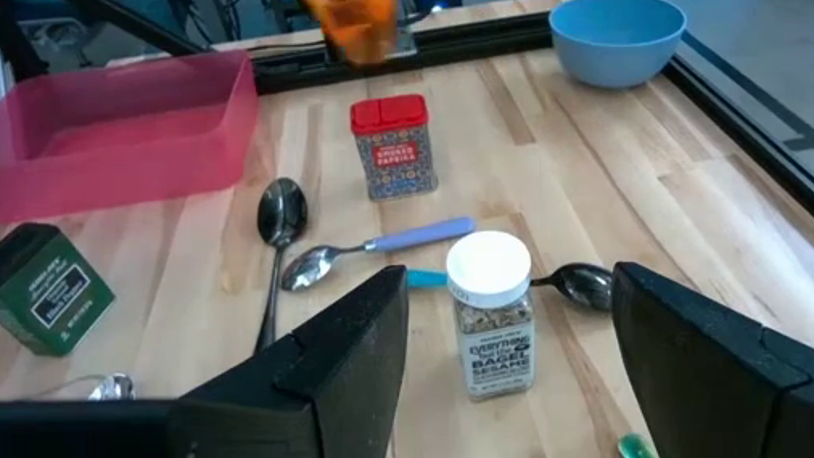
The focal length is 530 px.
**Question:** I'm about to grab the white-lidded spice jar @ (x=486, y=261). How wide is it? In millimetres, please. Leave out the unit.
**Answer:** 41

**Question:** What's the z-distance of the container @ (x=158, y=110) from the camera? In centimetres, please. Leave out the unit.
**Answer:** 62.1

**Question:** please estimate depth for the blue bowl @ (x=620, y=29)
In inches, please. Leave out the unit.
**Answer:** 25.2

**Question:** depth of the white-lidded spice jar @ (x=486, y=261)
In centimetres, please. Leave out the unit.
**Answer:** 27.8

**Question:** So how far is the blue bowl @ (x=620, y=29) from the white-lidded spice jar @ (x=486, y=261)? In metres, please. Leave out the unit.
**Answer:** 0.470

